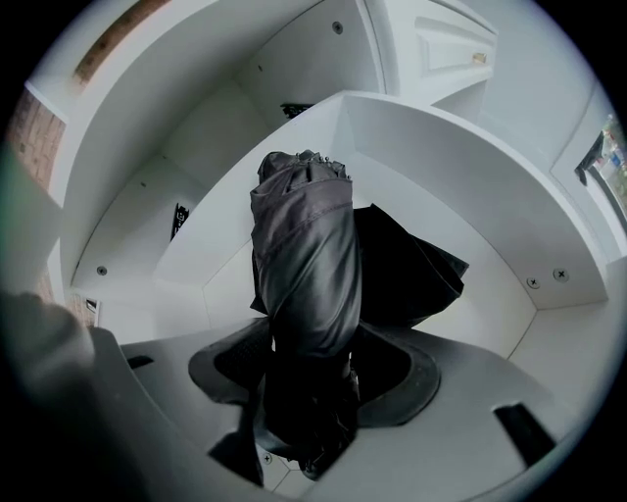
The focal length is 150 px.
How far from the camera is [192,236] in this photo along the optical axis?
0.499 ft

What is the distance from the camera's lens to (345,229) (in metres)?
0.103

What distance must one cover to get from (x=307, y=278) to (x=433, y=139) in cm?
14.3

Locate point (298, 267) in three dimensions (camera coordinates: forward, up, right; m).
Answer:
(0.095, -0.012, -0.010)

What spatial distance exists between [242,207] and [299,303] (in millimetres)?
135

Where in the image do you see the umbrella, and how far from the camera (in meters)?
[304,241], 0.099 meters

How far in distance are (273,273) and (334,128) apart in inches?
6.88

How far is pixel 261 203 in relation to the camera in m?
0.108

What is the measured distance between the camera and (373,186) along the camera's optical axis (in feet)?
0.505

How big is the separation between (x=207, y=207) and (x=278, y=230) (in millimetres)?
110

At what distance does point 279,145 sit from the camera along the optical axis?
14.2 cm

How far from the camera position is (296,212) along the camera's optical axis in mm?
102

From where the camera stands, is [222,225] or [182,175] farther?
[182,175]

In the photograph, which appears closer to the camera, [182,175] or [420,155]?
[420,155]

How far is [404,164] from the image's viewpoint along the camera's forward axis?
0.412ft

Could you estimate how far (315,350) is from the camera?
0.278 ft

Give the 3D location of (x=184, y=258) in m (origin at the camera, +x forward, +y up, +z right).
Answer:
(0.159, -0.012, -0.170)
